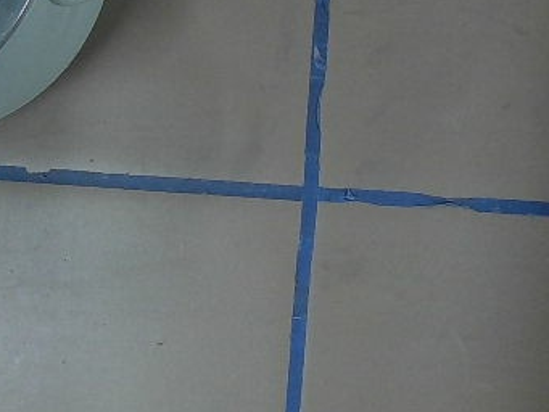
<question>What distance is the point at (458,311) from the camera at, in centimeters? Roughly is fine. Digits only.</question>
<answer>51</answer>
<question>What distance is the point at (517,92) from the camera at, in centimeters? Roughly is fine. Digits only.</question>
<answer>49</answer>
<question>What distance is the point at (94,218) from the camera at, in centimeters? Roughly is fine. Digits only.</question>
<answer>50</answer>
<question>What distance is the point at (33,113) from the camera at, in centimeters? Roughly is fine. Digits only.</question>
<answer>49</answer>
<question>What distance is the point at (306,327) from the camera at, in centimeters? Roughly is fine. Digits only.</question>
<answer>51</answer>
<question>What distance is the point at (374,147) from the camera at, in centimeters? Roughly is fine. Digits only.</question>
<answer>49</answer>
